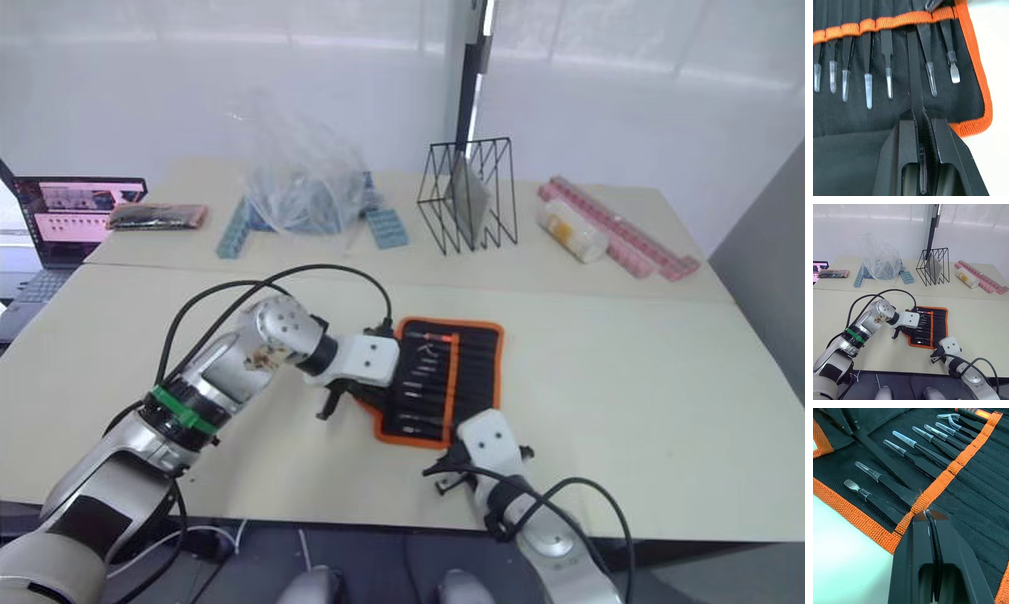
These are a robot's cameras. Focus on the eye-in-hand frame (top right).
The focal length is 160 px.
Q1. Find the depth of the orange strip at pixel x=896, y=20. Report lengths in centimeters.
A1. ~11.9 centimeters

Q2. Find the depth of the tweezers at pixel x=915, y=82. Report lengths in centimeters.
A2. ~11.4 centimeters

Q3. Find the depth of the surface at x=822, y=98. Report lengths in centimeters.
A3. ~12.1 centimeters

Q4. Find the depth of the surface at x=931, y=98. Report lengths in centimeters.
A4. ~10.9 centimeters

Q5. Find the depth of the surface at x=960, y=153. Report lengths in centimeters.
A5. ~6.4 centimeters

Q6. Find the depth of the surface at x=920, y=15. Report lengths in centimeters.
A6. ~11.7 centimeters

